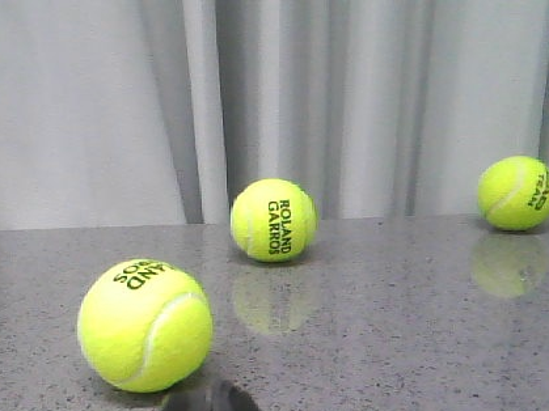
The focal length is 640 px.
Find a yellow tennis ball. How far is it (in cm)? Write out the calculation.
Position in the image: (518, 189)
Opposite edges: (518, 156), (518, 229)
Size in pixels = 229 - 156 = 73 px
True size ~ 6.4 cm
Distance = focal length * true size / size in pixels = 640 * 6.4 / 73 = 56.1 cm
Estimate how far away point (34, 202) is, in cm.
66.2
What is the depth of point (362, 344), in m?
0.38
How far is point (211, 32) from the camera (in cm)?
59.7
